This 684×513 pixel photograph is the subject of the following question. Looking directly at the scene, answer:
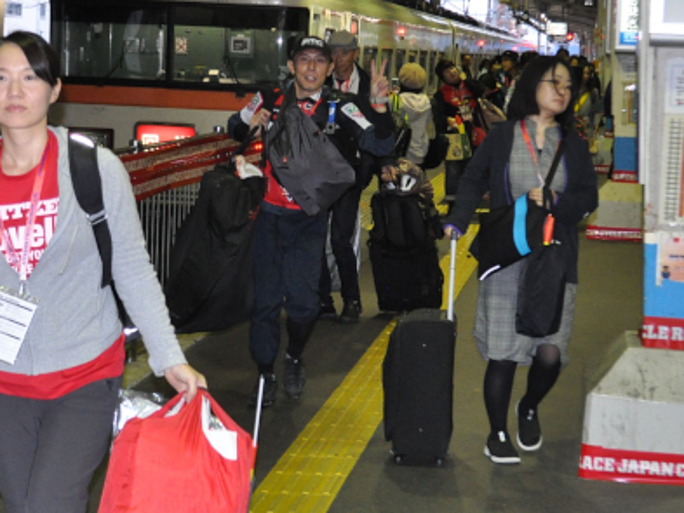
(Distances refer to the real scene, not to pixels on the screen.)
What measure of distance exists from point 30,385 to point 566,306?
2.75m

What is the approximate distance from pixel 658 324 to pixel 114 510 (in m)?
3.06

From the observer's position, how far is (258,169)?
20.3 ft

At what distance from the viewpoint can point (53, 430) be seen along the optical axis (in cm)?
341

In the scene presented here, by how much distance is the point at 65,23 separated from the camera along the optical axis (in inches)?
521

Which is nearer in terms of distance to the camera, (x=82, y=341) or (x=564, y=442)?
(x=82, y=341)

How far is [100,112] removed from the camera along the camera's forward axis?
42.6ft

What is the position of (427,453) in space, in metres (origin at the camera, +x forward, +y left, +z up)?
(5.54, -0.35, -0.81)

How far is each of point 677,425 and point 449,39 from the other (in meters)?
22.6

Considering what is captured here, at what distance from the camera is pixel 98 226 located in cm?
344

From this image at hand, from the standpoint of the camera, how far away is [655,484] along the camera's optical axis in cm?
544

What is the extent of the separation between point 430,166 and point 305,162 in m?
5.89

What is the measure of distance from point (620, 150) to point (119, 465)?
38.5ft

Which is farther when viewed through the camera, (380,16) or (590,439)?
(380,16)

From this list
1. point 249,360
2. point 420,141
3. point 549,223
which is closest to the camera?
point 549,223

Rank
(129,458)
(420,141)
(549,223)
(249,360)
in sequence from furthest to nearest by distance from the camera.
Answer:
(420,141) → (249,360) → (549,223) → (129,458)

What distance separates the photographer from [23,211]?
3.38 metres

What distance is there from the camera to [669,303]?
569cm

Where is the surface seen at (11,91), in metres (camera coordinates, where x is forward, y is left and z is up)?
(3.39, 0.82, 0.41)

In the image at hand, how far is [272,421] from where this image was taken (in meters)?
6.26

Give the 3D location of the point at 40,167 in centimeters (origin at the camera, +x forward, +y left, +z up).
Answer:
(342, 75, 22)

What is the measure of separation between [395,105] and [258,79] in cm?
146

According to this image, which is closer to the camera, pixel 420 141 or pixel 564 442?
pixel 564 442
